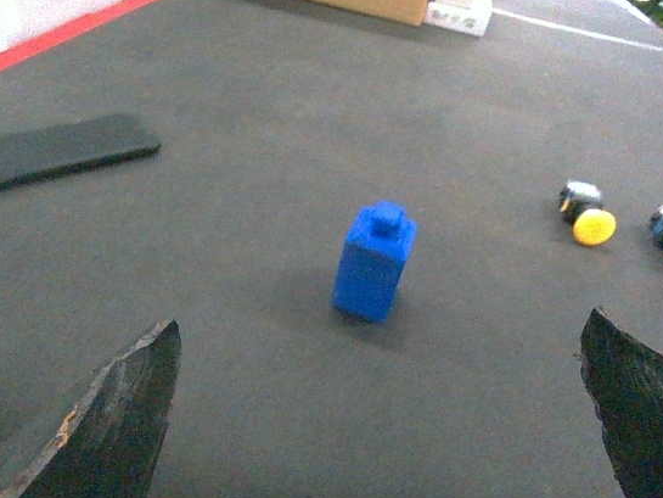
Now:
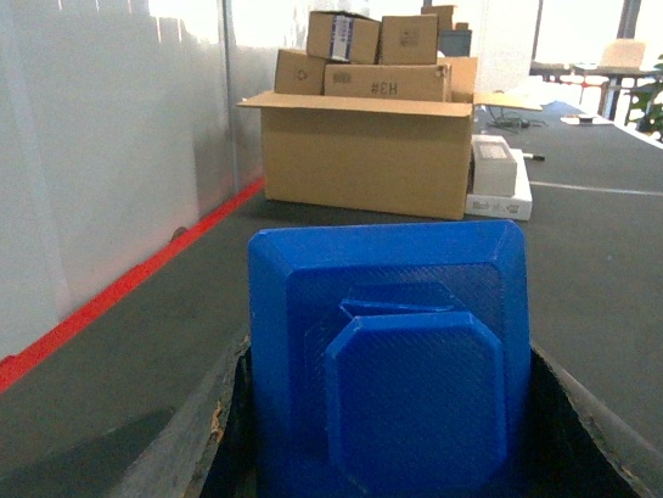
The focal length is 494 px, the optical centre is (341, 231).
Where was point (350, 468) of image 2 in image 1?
moved
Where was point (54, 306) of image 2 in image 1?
[4, 26]
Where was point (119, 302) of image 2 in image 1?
[73, 38]
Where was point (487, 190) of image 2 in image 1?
out of view
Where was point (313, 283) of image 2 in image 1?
moved
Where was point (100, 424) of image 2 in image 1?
[65, 119]
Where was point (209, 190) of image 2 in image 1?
out of view
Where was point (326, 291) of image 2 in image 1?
moved
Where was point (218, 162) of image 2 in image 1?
out of view
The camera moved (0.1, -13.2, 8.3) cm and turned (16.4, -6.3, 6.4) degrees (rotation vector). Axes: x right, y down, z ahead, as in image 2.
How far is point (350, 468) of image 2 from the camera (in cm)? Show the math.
In image 1: it moved, so can't triangulate
Estimated depth ≈ 7.3 cm
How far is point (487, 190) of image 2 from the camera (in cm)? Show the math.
In image 1: out of view, so can't triangulate
Estimated depth ≈ 110.6 cm
